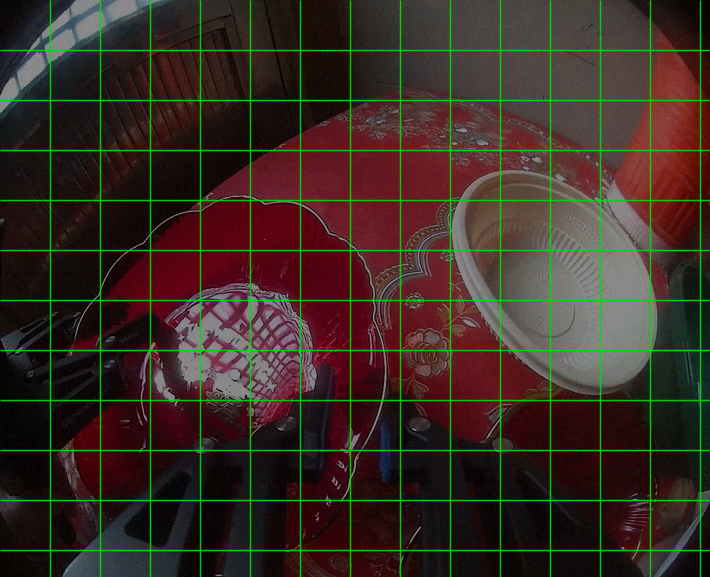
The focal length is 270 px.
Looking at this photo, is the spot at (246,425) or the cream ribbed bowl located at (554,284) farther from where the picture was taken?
cream ribbed bowl located at (554,284)
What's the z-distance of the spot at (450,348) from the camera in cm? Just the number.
14.1
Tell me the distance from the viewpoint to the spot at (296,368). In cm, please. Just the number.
14.2
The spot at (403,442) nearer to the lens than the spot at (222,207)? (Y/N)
Y.
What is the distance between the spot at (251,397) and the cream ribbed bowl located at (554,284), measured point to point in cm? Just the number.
20.7
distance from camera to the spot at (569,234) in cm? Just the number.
15.0
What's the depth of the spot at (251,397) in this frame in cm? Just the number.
13.7
